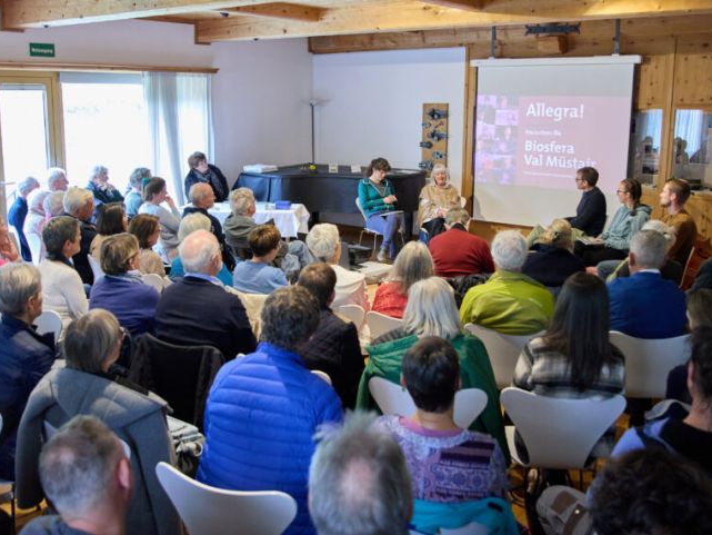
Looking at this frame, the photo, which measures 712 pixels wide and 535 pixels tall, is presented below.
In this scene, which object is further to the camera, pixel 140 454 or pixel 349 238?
pixel 349 238

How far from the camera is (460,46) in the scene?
9.67m

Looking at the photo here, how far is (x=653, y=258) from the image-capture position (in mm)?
3925

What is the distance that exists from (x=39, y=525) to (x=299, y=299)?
1.09m

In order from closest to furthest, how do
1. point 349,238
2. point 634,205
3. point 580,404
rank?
1. point 580,404
2. point 634,205
3. point 349,238

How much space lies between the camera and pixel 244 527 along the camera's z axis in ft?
7.32

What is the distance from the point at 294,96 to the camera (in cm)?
1120

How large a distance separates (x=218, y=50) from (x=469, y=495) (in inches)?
349

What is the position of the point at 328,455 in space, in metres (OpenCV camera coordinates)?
(-0.06, 0.39, 1.59)

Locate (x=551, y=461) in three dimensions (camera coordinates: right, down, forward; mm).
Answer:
(776, 768, 3074)

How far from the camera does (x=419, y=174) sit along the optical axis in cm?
957

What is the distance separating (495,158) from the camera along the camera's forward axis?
9593 mm

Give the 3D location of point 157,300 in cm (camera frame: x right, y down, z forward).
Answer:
(-98, 16, 377)

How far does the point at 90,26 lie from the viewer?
8.53 metres

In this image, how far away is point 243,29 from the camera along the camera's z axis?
918 cm

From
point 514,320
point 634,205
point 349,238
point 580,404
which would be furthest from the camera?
point 349,238

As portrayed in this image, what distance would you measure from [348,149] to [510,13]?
4.46m

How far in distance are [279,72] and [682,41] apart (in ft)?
17.5

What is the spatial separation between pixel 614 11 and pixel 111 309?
4891 mm

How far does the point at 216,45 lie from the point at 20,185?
3.86 meters

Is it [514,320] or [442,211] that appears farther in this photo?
[442,211]

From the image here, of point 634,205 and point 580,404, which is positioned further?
point 634,205

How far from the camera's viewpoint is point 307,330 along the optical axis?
8.27 feet
